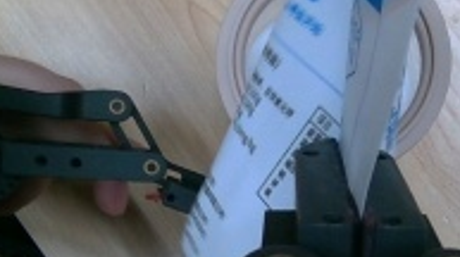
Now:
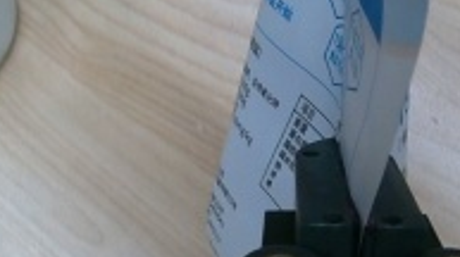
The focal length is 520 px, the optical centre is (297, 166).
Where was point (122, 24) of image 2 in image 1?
out of view
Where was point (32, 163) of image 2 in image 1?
hidden
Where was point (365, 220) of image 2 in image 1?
on the gripper
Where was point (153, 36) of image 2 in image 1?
out of view
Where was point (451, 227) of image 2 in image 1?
out of view
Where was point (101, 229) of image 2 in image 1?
out of view
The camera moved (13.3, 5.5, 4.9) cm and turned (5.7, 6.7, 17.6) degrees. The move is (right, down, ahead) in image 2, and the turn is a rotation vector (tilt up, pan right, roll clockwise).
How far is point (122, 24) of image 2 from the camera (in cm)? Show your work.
In image 1: out of view, so can't triangulate
Depth: about 22.2 cm
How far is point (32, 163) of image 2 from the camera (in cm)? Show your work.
In image 1: hidden, so can't triangulate
Depth: about 21.2 cm
